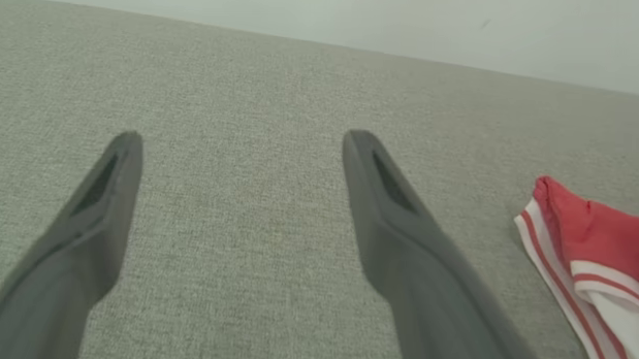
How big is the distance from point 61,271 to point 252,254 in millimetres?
163

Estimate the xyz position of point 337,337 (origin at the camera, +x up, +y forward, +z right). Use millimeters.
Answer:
(-65, 216, 7)

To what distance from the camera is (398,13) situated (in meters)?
0.622

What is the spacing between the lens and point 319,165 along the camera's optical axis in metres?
0.294

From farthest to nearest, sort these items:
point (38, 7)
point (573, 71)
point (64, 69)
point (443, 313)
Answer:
point (573, 71) > point (38, 7) > point (64, 69) > point (443, 313)

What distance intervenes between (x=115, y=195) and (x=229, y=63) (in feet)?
0.989

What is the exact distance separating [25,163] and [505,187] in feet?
0.896

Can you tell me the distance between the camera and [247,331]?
20.8 cm

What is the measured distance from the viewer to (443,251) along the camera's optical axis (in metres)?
0.084

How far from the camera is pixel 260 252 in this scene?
237 mm

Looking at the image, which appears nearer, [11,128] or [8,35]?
[11,128]

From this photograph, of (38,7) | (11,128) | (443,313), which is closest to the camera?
(443,313)

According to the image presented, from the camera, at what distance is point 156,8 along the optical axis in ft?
1.914

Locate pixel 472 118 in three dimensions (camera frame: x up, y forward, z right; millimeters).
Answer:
(46, 383, 110)

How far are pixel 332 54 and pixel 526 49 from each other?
34.5cm

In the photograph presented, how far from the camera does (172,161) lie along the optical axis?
0.267m

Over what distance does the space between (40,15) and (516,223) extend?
1.290 ft

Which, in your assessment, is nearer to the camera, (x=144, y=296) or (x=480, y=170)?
(x=144, y=296)

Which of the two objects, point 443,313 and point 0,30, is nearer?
point 443,313

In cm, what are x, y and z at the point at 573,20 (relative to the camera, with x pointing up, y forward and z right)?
(19.7, 64.8, 30.9)

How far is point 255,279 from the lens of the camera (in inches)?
8.90

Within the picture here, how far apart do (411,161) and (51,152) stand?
0.209 metres

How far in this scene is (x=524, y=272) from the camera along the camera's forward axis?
268 mm
